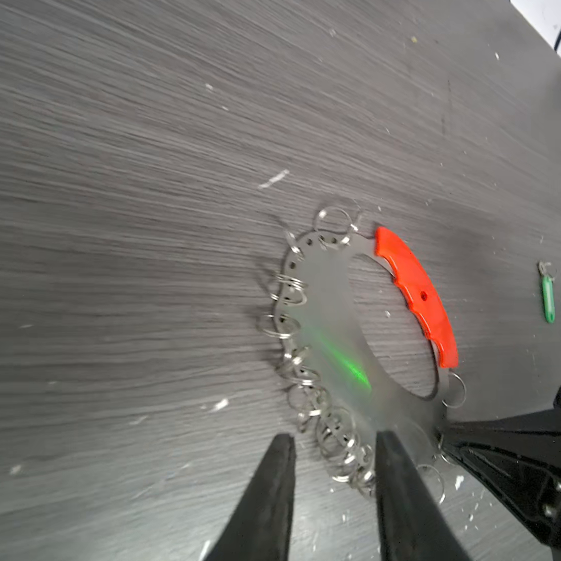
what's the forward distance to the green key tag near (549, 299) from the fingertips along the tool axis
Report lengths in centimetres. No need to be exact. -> about 25 cm
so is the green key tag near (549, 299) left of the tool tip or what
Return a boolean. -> false
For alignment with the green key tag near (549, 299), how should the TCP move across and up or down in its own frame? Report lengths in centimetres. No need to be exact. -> 24 cm to the right / 12 cm down
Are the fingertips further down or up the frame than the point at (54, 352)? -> down
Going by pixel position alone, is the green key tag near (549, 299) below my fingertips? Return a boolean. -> false
